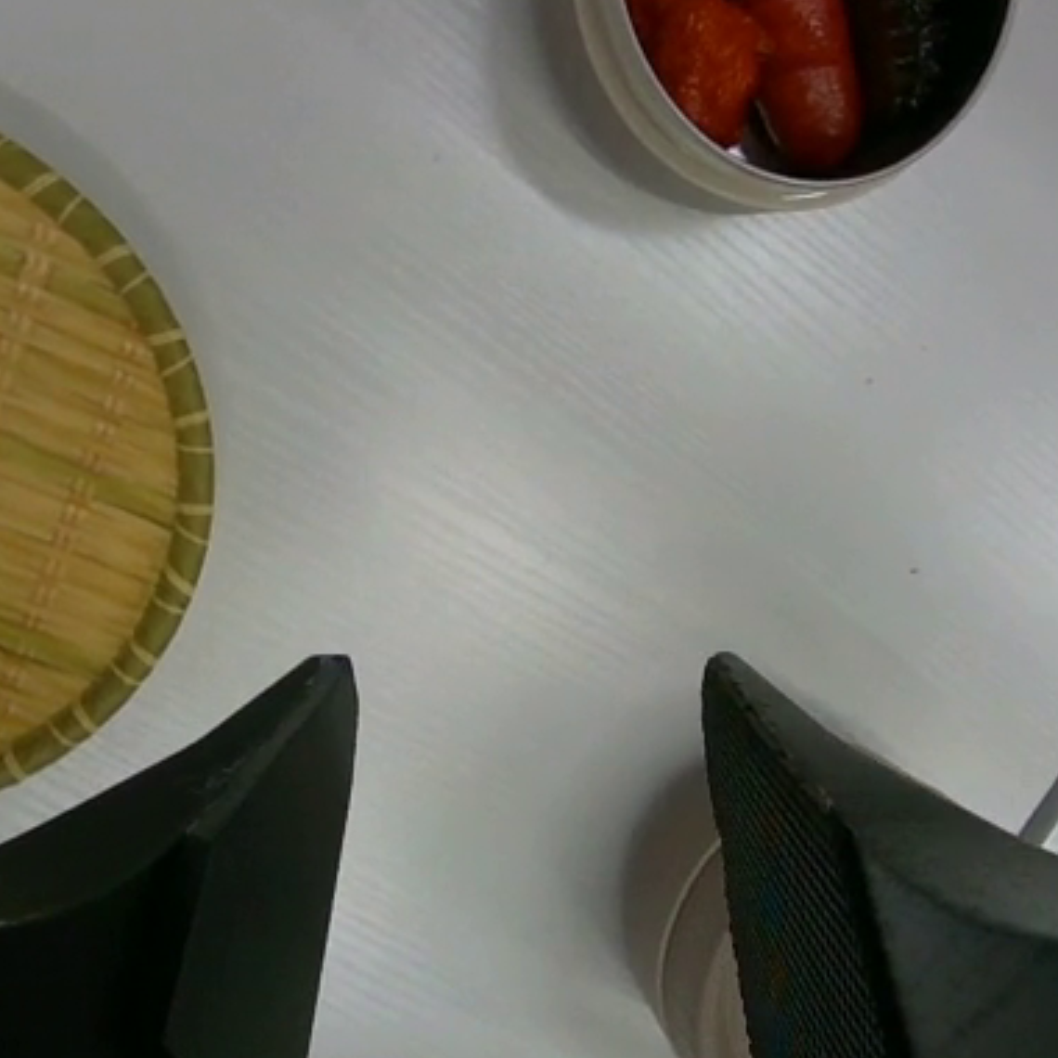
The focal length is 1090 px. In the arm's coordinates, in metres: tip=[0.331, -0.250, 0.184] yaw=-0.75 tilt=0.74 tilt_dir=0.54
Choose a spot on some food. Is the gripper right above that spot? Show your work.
Food: pixel (705, 48)
Where the gripper would land: (382, 520)
Gap right in the image ≈ 0.079 m
Gap up in the image ≈ 0.122 m
Image right, in the arm's axes = (cos(yaw), sin(yaw)) = (cos(-0.75), sin(-0.75)) = (0.732, -0.682)
Image up, in the arm's axes = (-sin(yaw), cos(yaw)) = (0.682, 0.732)
Move = gap right × image right + gap up × image up = 0.079 × (0.732, -0.682) + 0.122 × (0.682, 0.732) = (0.141, 0.035) m
New position = tip + move = (0.331, -0.250) + (0.141, 0.035) = (0.472, -0.215) m
Distance to move = √(0.141² + 0.035²) = 0.145 m
Lined up (within 0.02 m)? 0.145 ≥ 0.02, so no
